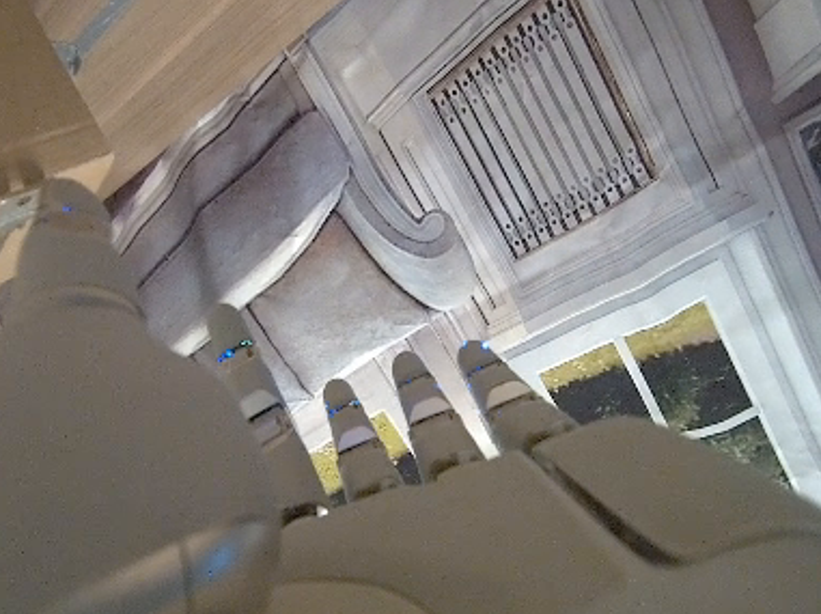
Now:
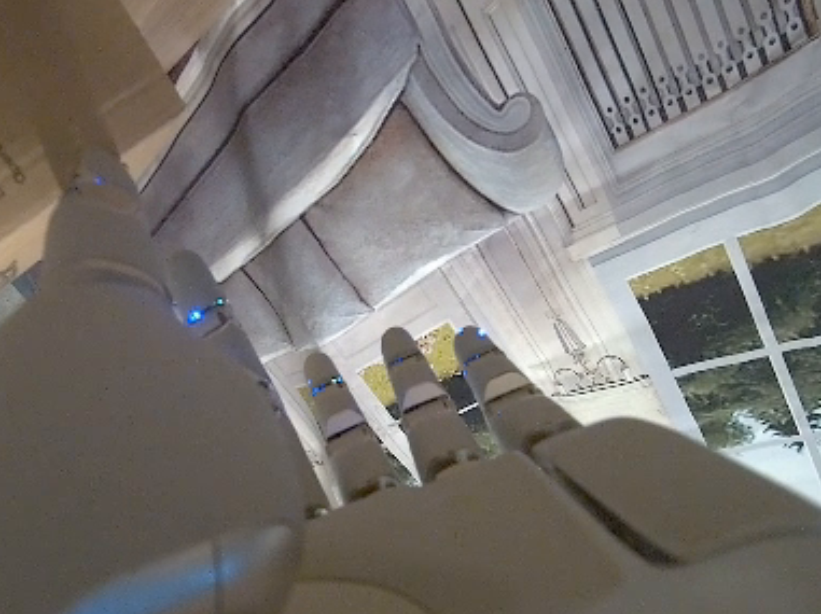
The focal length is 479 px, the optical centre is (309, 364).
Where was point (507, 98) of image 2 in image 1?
[425, 213]
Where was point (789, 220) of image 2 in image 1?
[661, 323]
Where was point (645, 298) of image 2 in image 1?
[555, 390]
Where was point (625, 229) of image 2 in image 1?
[531, 327]
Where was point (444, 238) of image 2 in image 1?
[377, 331]
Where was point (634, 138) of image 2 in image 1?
[530, 251]
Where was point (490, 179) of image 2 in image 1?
[414, 280]
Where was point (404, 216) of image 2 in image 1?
[340, 310]
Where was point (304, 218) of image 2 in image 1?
[250, 307]
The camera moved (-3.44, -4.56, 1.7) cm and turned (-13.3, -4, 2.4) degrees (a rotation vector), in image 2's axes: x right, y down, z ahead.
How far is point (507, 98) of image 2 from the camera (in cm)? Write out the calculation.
Same point in image 1: (425, 213)
Lens distortion: small, but non-square pixels can throw off triangulation
Depth ~ 46.1 cm
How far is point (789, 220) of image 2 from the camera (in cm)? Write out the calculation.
Same point in image 1: (661, 323)
Lens distortion: small, but non-square pixels can throw off triangulation
Depth ~ 42.7 cm
